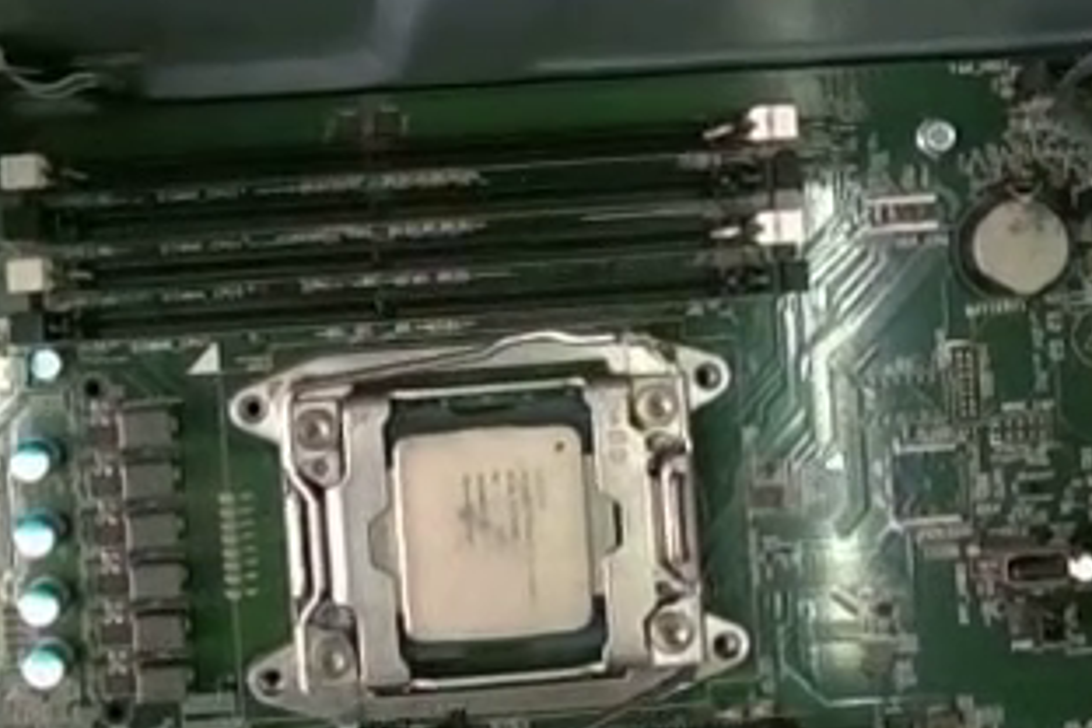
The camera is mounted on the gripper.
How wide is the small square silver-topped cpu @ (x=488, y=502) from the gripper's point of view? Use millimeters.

38 mm.

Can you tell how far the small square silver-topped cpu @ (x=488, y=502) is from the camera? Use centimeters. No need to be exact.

28 cm.

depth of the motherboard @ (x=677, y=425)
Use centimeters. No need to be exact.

28 cm.

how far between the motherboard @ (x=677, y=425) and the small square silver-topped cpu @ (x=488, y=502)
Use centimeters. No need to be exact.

4 cm.

